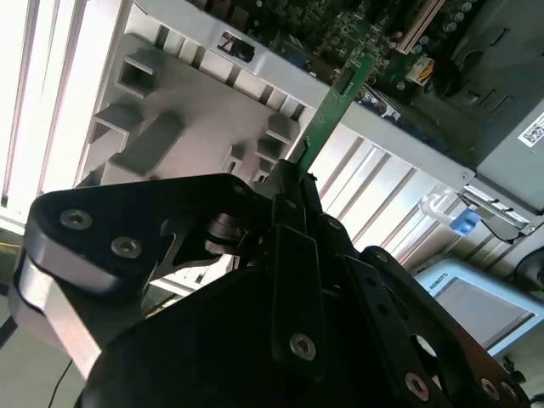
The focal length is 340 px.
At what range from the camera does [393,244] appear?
0.462 meters

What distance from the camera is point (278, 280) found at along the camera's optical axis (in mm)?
81

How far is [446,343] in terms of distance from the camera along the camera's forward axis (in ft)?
0.312

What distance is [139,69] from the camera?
324 millimetres

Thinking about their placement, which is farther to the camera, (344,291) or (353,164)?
(353,164)

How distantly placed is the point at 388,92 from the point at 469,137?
0.120 metres

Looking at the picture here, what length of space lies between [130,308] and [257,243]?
51mm

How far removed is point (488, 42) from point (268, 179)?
24.7 centimetres

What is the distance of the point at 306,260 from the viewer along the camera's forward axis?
0.092 meters

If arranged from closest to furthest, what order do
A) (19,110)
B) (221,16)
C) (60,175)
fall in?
(221,16), (19,110), (60,175)

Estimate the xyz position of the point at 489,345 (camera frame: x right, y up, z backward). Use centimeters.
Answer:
(34.6, -22.8, -52.7)

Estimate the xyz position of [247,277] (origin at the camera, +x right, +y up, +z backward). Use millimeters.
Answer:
(-6, -19, -86)

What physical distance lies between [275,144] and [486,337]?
45.3 centimetres

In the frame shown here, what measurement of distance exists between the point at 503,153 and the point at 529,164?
0.022 metres

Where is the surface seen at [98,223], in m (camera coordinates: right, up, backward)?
(-0.040, -0.005, -0.077)

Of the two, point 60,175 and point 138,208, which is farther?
point 60,175

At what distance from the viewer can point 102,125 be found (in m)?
0.351

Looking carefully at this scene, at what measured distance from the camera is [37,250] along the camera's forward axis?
0.230 ft

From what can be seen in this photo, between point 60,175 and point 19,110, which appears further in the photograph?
point 60,175

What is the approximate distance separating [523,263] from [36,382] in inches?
74.88

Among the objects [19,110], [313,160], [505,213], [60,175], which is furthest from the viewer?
[60,175]

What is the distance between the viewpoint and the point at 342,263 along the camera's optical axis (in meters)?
0.102

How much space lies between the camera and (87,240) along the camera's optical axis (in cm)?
7.2
